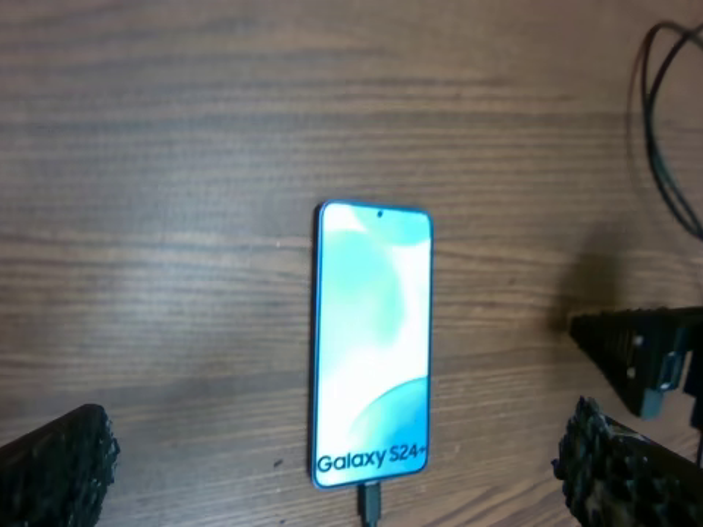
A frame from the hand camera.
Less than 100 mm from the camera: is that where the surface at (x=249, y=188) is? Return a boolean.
false
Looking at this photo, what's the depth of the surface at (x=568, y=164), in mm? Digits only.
367
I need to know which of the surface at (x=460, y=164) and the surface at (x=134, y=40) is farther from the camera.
surface at (x=460, y=164)
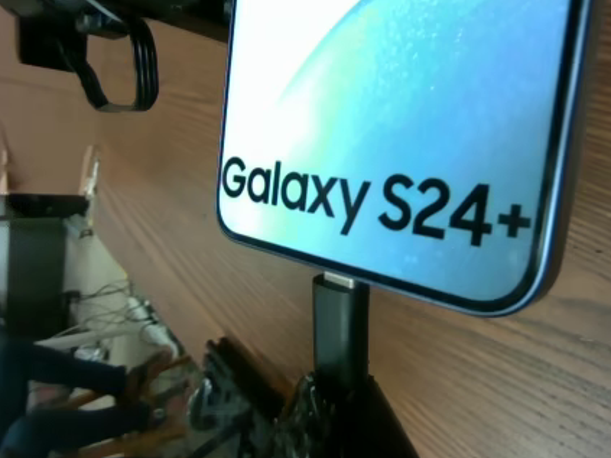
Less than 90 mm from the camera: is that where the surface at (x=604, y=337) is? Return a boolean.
false
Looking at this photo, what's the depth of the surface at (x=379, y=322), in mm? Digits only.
315
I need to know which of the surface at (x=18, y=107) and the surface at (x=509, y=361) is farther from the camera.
surface at (x=18, y=107)
